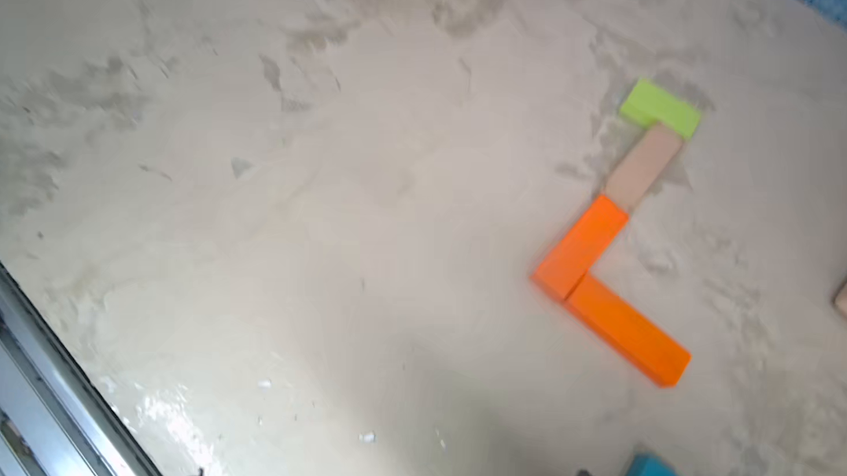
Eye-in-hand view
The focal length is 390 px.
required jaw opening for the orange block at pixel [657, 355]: 32 millimetres.
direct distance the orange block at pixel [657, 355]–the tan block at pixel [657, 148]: 168 millimetres.
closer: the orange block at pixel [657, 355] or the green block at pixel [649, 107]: The orange block.
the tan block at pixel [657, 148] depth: 332 millimetres.
